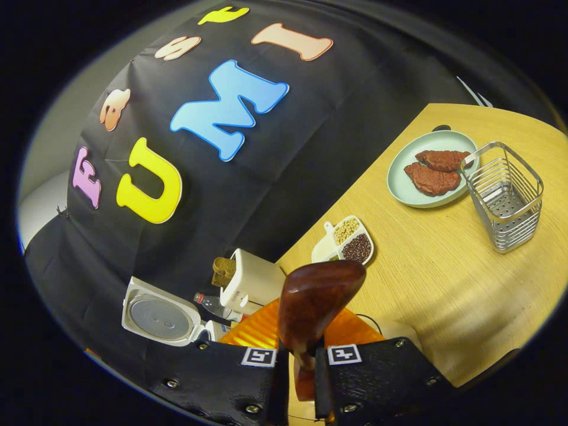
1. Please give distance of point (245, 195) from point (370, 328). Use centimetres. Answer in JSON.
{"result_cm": 57.7}
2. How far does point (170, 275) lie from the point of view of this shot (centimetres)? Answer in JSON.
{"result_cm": 73.7}
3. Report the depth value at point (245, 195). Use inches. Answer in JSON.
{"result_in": 24.2}
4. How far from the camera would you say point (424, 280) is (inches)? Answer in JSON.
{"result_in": 7.6}
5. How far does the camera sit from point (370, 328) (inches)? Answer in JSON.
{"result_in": 3.2}
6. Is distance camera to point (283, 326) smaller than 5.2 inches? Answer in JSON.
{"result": true}
